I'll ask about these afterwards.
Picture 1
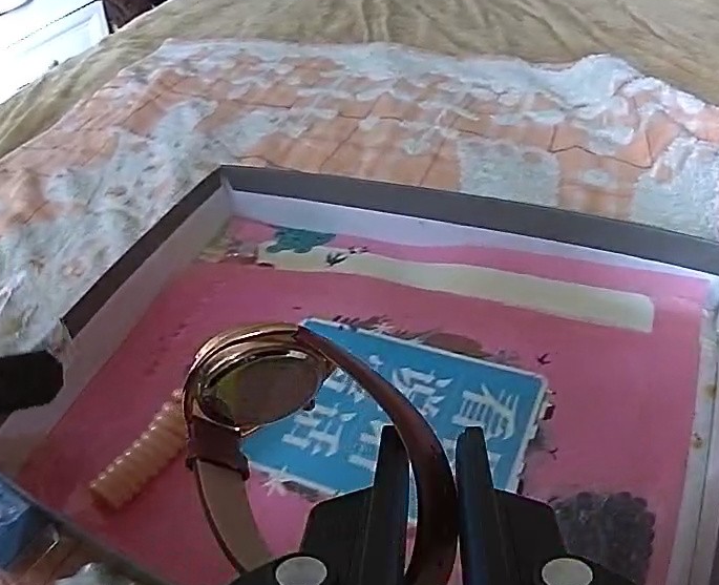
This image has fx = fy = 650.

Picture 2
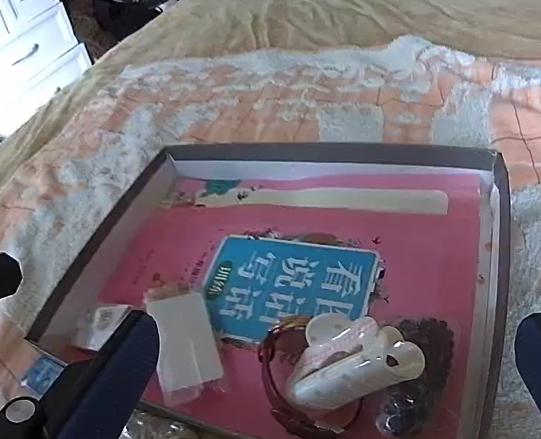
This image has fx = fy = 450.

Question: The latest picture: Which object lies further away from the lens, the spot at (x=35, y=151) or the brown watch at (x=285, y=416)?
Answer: The spot at (x=35, y=151).

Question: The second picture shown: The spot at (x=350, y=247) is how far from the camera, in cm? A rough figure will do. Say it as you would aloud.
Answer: Thirty-one centimetres.

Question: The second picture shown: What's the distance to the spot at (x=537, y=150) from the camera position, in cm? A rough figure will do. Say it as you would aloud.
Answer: Thirty-one centimetres.

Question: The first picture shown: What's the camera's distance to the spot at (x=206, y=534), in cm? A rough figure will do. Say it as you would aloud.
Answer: Twenty-four centimetres.

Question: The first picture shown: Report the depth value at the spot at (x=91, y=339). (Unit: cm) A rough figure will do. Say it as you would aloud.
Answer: Thirty-two centimetres.

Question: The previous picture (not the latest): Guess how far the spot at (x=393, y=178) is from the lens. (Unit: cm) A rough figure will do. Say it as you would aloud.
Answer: Forty-two centimetres.

